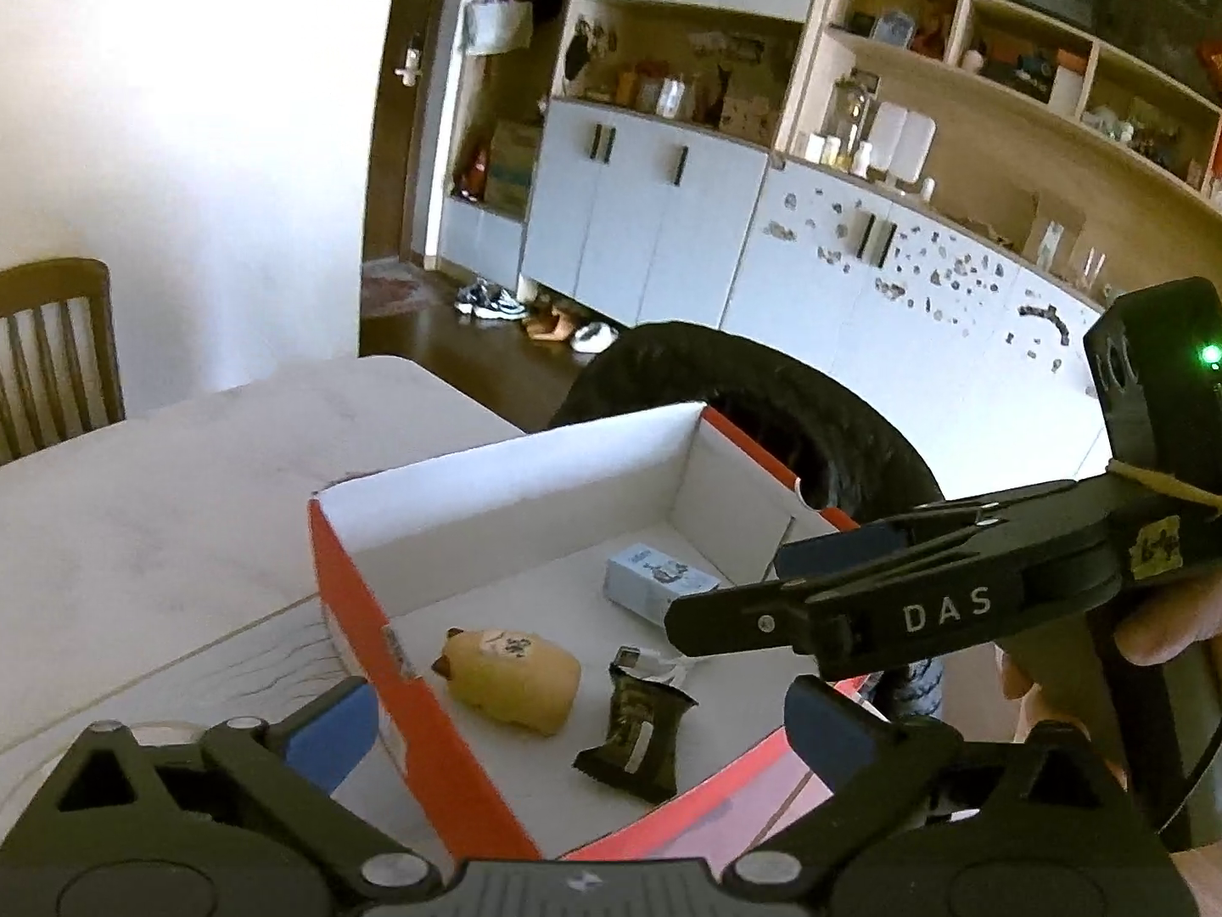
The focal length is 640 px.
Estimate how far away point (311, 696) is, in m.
0.330
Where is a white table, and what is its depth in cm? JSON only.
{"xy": [123, 517], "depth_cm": 39.1}
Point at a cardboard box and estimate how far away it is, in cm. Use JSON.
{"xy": [505, 462], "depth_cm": 36.3}
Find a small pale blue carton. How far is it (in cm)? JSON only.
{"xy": [658, 572], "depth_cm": 39.8}
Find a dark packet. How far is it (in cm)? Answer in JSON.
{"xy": [641, 734], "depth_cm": 31.8}
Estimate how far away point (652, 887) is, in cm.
5.7
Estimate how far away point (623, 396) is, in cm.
80.4
